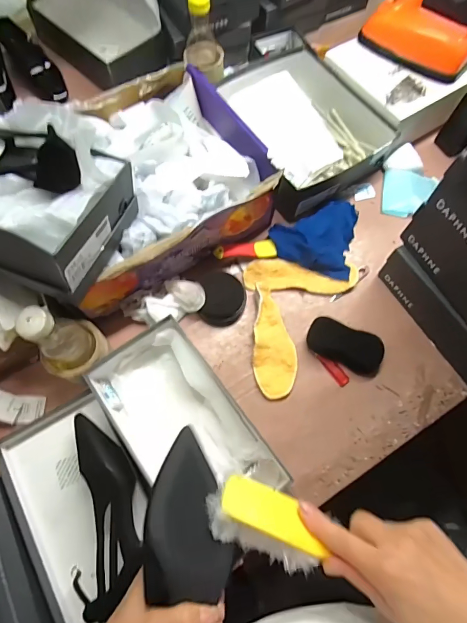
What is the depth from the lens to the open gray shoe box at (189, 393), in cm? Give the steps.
Edge pixels: (160, 322), (283, 490)
Physical size parallel to the image plane ≈ 31.5 cm
Apparent size = √((283 − 160)² + (490 − 322)²) = 208 px
Focal length ≈ 370 px
Distance from the camera = focal length × physical size ÷ apparent size = 370 × 31.5 ÷ 208 = 56.0 cm
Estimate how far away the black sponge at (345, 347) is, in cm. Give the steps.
Edge pixels: (307, 332), (382, 361)
Physical size parallel to the image plane ≈ 13.6 cm
Apparent size = √((382 − 307)² + (361 − 332)²) = 80 px
Distance from the camera = focal length × physical size ÷ apparent size = 370 × 13.6 ÷ 80 = 62.9 cm
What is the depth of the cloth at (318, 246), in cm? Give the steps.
Edge pixels: (268, 237), (353, 237)
Physical size parallel to the image plane ≈ 16.2 cm
Apparent size = 353 − 268 = 85 px
Distance from the camera = focal length × physical size ÷ apparent size = 370 × 16.2 ÷ 85 = 70.5 cm
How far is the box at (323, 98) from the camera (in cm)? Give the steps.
Edge pixels: (278, 56), (350, 186)
Physical size parallel to the image plane ≈ 30.5 cm
Apparent size = √((350 − 278)² + (186 − 56)²) = 149 px
Distance from the camera = focal length × physical size ÷ apparent size = 370 × 30.5 ÷ 149 = 75.7 cm
